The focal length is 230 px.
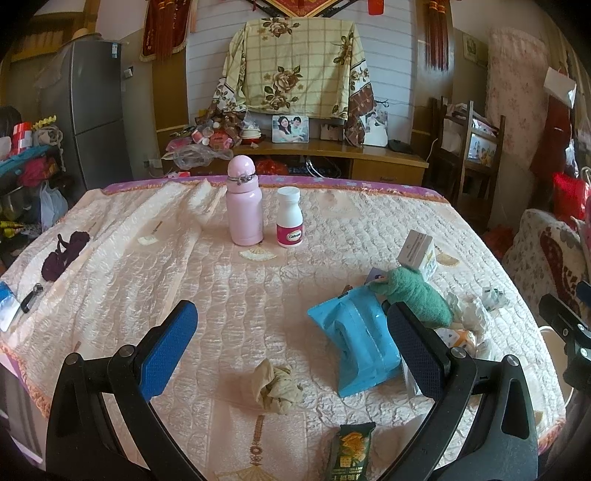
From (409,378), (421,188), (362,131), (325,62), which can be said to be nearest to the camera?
(409,378)

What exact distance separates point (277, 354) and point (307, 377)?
0.154 feet

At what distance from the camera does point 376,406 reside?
0.189m

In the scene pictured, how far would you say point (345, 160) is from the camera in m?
1.402

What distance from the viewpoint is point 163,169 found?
5.299ft

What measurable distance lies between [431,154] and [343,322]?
5.591 ft

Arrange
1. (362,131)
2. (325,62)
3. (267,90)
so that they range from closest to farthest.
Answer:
(325,62) < (267,90) < (362,131)

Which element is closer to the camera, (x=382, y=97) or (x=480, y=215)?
(x=480, y=215)

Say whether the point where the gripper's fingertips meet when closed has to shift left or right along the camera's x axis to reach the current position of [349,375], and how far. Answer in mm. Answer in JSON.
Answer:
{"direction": "right", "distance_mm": 61}

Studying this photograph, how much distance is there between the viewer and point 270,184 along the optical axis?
0.684 meters

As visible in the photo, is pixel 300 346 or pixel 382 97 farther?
pixel 382 97

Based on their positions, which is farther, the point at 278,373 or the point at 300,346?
the point at 300,346

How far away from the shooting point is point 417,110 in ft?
4.317

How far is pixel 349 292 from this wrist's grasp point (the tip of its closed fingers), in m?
0.157

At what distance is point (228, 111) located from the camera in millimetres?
1261

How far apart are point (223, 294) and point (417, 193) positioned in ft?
2.215

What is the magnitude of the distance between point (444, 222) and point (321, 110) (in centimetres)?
118.4

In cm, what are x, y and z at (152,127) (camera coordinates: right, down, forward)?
(-117.5, -96.5, 147.0)

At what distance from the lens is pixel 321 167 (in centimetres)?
145.5

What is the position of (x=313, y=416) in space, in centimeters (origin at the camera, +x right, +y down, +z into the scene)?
(2.2, 18.0, 18.6)

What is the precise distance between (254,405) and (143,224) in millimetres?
497

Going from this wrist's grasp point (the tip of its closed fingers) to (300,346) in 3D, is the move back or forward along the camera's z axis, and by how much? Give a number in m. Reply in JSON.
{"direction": "forward", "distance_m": 0.129}

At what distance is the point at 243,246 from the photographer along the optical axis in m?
0.425

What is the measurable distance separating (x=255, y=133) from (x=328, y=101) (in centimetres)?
52.9

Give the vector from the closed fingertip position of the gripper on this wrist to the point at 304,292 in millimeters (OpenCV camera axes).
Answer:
(17, 40, 204)

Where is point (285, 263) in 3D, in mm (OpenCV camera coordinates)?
(-12, 36, 387)

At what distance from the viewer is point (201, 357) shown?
0.239 m
